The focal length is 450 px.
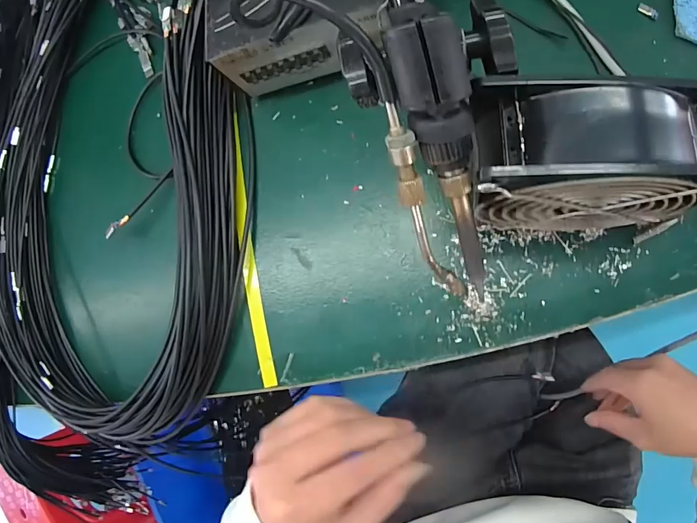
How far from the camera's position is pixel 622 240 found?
236mm

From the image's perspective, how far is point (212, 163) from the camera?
29.8 cm

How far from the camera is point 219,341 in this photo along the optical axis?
11.54 inches

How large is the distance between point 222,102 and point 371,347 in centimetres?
20.0

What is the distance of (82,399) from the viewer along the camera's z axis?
0.31m

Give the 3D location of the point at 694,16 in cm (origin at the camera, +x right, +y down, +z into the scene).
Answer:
(24.8, -17.3, 21.4)

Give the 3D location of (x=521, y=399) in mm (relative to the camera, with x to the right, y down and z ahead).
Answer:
(173, 141, 416)

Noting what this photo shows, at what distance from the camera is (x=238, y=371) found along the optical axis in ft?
0.98

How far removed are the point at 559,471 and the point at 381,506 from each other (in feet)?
0.92

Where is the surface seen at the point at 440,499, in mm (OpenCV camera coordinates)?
(95, 256, 425)

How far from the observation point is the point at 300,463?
0.22 m

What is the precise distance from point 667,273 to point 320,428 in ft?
0.74

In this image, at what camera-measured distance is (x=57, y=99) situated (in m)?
0.37

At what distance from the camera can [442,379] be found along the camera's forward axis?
42.3 centimetres

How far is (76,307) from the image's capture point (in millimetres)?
355

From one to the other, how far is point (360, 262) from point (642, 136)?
0.587ft
